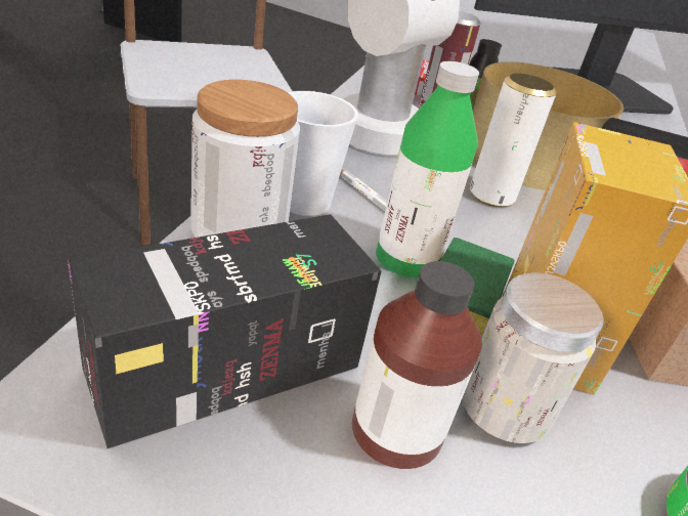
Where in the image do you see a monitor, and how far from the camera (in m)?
(620,29), 1.002 m

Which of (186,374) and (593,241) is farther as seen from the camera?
(593,241)

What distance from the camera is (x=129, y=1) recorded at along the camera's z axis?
1733mm

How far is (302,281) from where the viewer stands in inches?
14.37

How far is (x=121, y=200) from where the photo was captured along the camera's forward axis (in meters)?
1.955

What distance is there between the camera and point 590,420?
434mm

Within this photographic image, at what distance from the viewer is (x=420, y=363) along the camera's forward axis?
1.067 ft

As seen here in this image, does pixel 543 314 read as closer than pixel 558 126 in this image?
Yes

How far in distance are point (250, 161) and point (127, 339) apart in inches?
7.56

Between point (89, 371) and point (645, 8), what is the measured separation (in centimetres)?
100.5

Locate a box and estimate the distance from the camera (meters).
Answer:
(611, 229), 0.378 meters

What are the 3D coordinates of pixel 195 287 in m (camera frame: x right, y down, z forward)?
(-0.084, 0.016, 0.345)

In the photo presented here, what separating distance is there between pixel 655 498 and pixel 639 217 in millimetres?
182

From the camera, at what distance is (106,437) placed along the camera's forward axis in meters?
0.350

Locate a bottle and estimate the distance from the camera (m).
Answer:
(430, 174), 0.478 m

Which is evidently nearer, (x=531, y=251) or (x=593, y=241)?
(x=593, y=241)

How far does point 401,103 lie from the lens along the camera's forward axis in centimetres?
71.0

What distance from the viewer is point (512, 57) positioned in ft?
3.753

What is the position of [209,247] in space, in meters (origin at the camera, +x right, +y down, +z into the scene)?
(-0.083, -0.007, 0.377)

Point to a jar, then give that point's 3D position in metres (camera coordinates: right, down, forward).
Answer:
(242,156), at (-0.077, -0.077, 0.460)

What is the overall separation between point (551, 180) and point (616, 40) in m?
0.698
